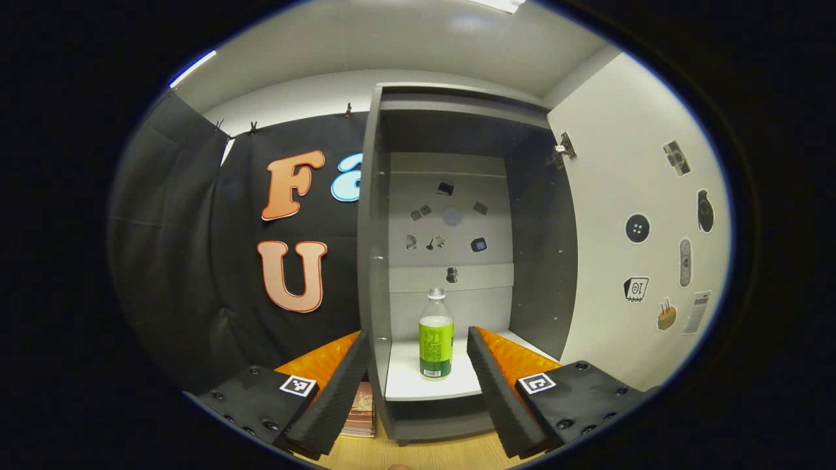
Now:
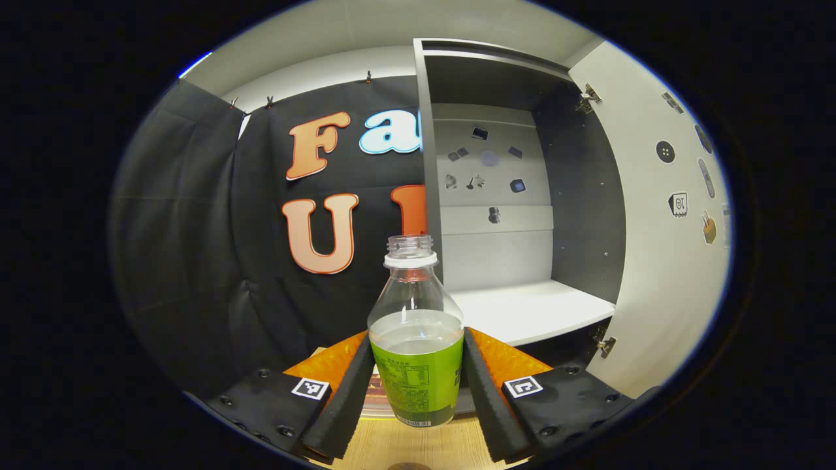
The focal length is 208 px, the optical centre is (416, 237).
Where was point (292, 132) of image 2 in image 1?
[270, 167]
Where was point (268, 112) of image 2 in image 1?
[251, 140]
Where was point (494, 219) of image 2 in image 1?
[451, 279]
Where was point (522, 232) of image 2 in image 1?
[480, 290]
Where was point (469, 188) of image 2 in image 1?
[429, 249]
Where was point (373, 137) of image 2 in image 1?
[345, 182]
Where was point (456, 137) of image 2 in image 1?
[421, 193]
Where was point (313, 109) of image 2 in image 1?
[291, 144]
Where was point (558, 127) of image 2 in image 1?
[527, 182]
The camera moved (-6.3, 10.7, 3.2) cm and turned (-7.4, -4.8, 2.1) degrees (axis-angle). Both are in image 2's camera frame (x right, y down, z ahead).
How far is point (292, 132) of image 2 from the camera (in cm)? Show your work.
In image 1: (270, 167)
Lens distortion: too large to triangulate
Depth ≈ 73.1 cm
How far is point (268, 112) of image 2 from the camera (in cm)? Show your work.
In image 1: (251, 140)
Lens distortion: too large to triangulate
Depth ≈ 71.7 cm
